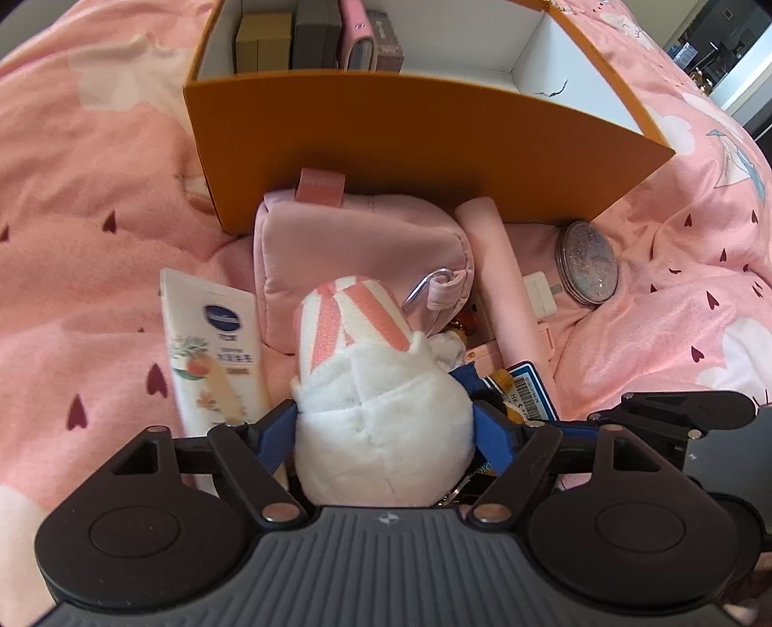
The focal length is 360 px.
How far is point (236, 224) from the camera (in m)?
0.196
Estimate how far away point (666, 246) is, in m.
0.270
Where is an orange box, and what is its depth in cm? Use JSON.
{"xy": [505, 105], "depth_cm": 13.7}
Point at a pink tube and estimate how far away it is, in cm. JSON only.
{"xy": [497, 270], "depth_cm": 20.1}
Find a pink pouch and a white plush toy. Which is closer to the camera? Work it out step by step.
Pink pouch: pixel (395, 240), depth ≈ 17.5 cm
White plush toy: pixel (384, 423), depth ≈ 11.8 cm
Comparison: 11.8 < 17.5
Answer: white plush toy
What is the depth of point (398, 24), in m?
0.256
